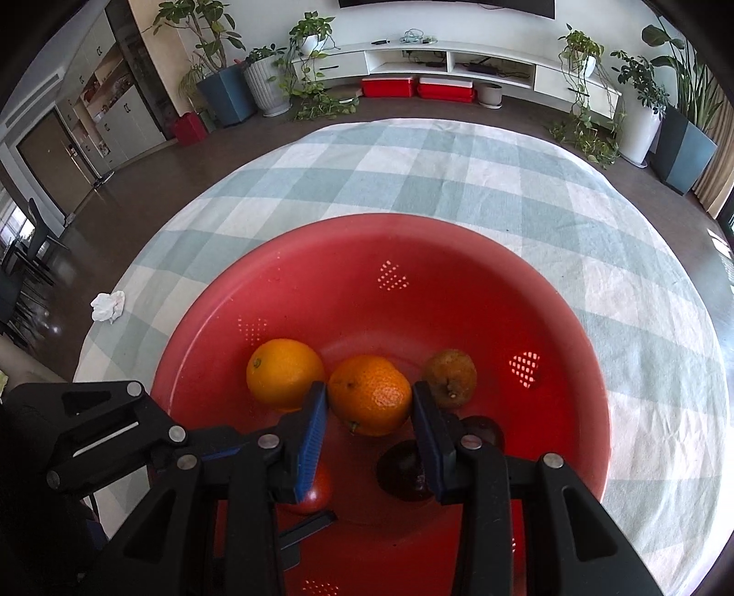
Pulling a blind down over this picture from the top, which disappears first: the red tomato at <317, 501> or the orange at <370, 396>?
the orange
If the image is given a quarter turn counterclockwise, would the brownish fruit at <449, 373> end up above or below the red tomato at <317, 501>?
above
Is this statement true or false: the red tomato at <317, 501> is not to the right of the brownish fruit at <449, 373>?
true
